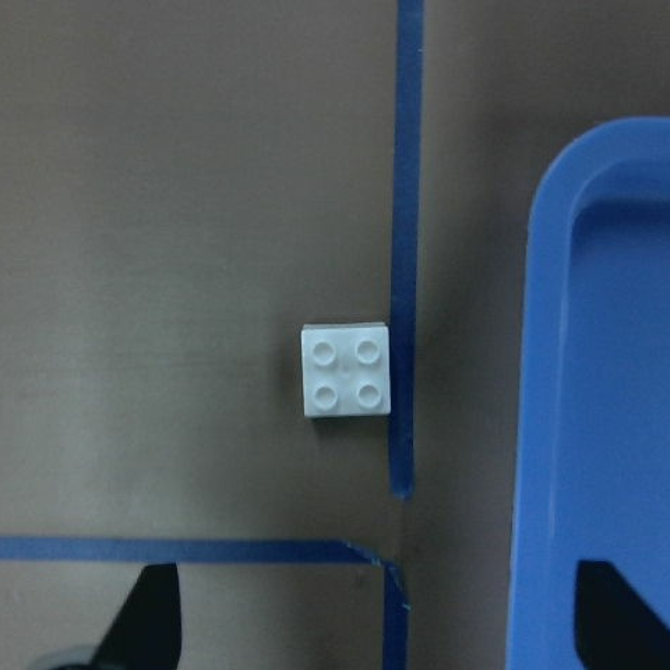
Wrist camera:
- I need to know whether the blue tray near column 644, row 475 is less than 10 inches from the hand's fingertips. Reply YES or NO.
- YES
